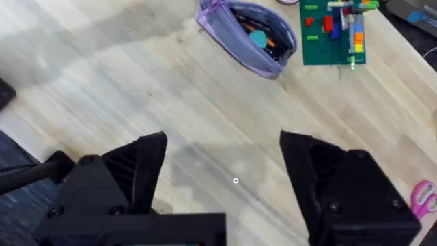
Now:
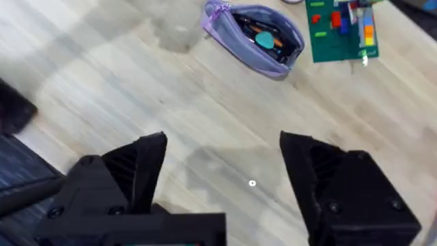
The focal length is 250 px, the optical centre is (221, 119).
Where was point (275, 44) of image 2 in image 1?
[267, 44]
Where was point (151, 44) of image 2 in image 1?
[142, 34]
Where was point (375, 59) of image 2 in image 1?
[362, 66]
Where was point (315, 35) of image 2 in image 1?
[307, 37]
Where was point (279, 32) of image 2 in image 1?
[273, 32]
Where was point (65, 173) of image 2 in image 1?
[43, 161]
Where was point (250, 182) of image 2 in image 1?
[234, 180]
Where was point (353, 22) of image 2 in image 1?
[344, 28]
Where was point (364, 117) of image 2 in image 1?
[348, 121]
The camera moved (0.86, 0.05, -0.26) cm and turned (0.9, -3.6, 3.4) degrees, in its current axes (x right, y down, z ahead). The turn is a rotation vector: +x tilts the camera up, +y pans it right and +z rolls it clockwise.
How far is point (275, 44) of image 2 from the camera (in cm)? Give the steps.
Same point in image 1: (267, 44)
Lens distortion: small
With the camera's turn undone = (267, 44) rotated by (-0.9, 3.6, -3.4) degrees = (279, 44)
Disparity in x = 279 − 275 = 4 px, too small to triangulate
Estimated depth ≈ 53.0 cm
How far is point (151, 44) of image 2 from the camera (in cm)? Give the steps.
Same point in image 1: (142, 34)
Lens distortion: small
With the camera's turn undone = (142, 34) rotated by (-0.9, 3.6, -3.4) degrees = (155, 44)
Disparity in x = 155 − 151 = 4 px, too small to triangulate
Estimated depth ≈ 53.5 cm
